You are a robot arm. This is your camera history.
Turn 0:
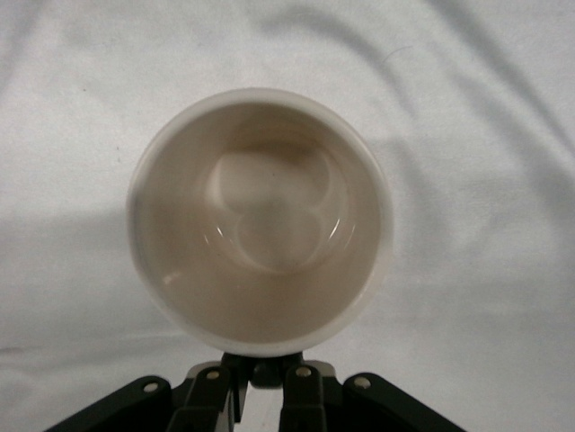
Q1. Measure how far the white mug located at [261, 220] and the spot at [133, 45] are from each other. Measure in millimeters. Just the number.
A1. 156

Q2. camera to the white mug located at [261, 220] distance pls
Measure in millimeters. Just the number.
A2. 195

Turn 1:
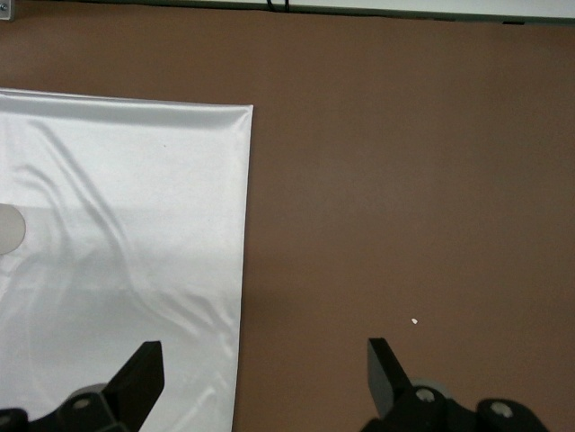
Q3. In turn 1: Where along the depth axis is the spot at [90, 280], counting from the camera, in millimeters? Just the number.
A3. 600

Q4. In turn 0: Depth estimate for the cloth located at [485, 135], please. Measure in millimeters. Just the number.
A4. 225

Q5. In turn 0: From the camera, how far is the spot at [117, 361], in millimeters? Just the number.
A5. 267

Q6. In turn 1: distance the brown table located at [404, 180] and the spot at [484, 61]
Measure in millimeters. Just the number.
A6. 249

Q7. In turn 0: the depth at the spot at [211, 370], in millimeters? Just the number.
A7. 118

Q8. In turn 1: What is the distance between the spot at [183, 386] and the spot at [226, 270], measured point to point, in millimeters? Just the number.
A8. 217

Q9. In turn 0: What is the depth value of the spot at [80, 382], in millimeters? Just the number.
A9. 273

